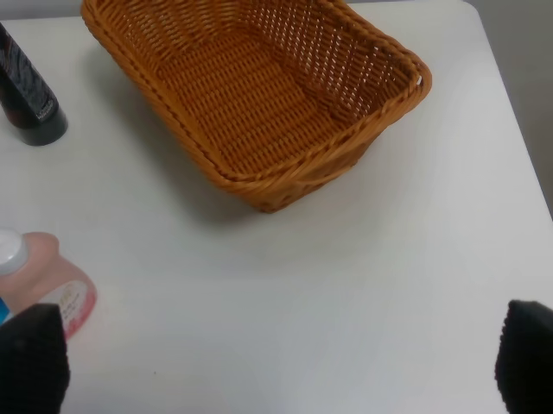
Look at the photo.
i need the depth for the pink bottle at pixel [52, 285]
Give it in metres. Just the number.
0.355
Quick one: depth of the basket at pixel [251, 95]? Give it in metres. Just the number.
0.521
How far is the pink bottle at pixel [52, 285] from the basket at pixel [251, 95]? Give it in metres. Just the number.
0.264
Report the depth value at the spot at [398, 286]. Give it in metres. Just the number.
0.421
